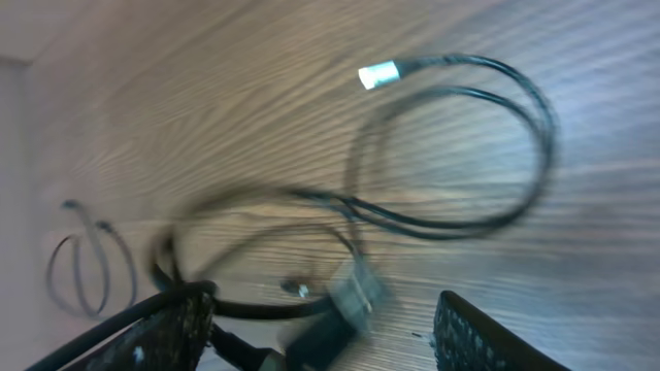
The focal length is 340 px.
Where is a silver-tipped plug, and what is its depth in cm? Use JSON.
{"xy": [378, 75], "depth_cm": 26.8}
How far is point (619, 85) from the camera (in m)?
0.186
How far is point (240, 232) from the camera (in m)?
0.368
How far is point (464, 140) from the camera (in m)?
0.233
